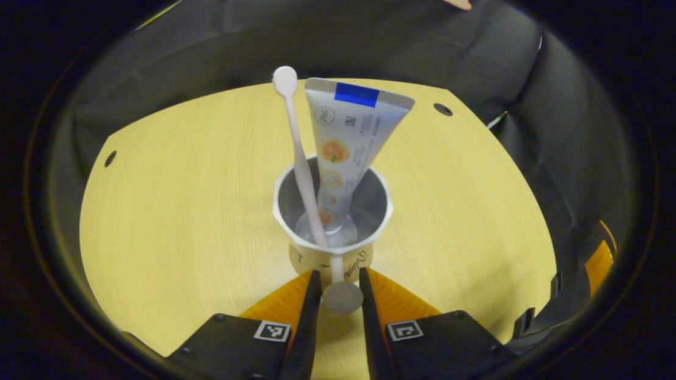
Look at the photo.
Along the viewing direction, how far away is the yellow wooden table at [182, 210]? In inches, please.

About 8.2 inches.

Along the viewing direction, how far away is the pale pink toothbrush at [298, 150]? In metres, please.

I'd estimate 0.119 metres.

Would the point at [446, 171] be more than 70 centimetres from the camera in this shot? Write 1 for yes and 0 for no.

0

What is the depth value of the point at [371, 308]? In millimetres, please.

Somewhere near 88 millimetres.

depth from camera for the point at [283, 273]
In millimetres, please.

It's about 191 millimetres away.

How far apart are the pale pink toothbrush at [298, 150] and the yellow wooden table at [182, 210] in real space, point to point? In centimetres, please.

They're about 22.3 centimetres apart.

